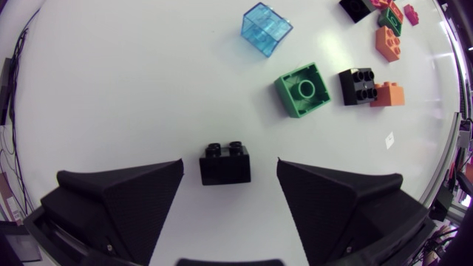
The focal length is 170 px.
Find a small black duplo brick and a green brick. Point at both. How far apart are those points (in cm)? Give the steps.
Small black duplo brick: pixel (225, 162), depth ≈ 10.1 cm
Green brick: pixel (303, 89), depth ≈ 11.6 cm
Difference in the image plane ≈ 7.6 cm
Depth difference = 11.6 − 10.1 = 1.5 cm
Total distance = √(difference in the image plane² + depth difference²) = √(7.6² + 1.5²) = 7.7 cm
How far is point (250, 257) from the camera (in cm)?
13.7
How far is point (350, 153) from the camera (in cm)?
13.1
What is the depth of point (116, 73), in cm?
13.2
